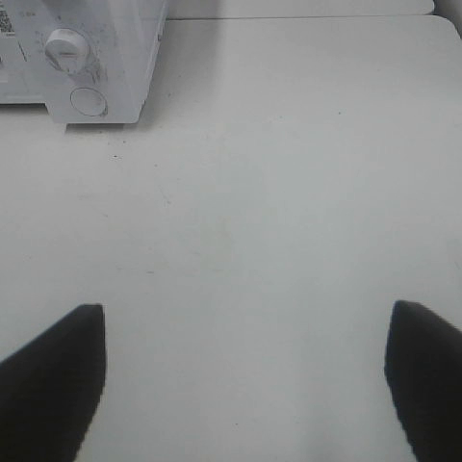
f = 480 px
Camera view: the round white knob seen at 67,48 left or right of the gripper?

left

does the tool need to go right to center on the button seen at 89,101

no

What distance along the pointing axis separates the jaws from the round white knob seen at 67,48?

36.0 cm

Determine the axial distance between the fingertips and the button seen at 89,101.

40.9 cm

